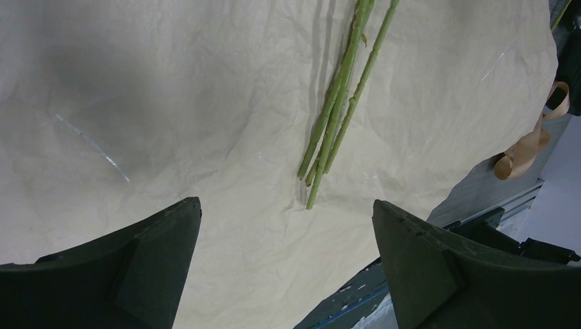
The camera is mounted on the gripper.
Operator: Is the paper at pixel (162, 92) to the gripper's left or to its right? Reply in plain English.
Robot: Relative to the gripper, the paper is on the left.
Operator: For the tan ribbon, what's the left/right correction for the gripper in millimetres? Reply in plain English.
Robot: The sideways correction needed to align the end effector with the tan ribbon is 330 mm right.
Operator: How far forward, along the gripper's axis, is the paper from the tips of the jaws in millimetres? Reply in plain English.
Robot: The remaining forward travel before the fingers are even with the paper is 42 mm.
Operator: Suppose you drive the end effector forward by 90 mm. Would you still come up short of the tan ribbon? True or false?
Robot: true
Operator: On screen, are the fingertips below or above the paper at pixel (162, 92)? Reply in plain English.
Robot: The fingertips appear below the paper at pixel (162, 92) in the image.
